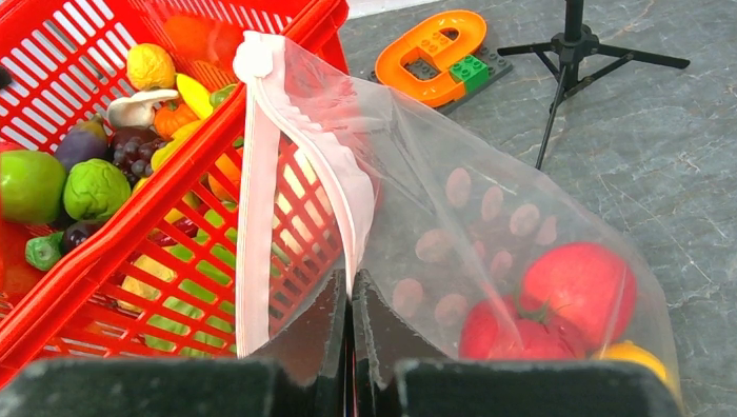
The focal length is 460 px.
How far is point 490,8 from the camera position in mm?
604

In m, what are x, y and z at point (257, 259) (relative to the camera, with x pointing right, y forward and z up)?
(-0.039, 0.159, -0.018)

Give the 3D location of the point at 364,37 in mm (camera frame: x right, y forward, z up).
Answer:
(-6, 658, 243)

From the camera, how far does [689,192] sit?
391 millimetres

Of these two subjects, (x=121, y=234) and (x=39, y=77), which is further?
(x=39, y=77)

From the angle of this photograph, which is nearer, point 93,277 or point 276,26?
point 93,277

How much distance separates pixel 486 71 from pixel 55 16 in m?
0.509

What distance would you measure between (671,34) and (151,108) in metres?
0.620

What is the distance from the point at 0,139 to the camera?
1.724ft

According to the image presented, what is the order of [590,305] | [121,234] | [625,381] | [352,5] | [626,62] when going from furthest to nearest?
[352,5]
[626,62]
[590,305]
[121,234]
[625,381]

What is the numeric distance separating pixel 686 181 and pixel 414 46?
1.065 ft

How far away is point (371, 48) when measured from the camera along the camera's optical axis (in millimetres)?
637

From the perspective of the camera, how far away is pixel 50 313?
0.224 metres

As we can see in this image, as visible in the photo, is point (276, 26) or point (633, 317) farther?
point (276, 26)

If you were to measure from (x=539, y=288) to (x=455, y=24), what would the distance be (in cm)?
36.9

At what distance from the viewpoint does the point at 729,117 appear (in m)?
0.417

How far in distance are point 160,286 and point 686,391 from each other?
1.188ft

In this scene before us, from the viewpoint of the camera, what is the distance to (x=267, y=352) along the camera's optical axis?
81mm

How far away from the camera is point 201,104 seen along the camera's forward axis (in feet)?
1.911

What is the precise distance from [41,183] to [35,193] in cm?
1.1

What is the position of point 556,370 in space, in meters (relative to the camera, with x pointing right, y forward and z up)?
(0.014, 0.033, -0.012)

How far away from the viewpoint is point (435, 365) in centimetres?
3.3

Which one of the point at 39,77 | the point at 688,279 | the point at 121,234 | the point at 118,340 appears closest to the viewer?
the point at 121,234
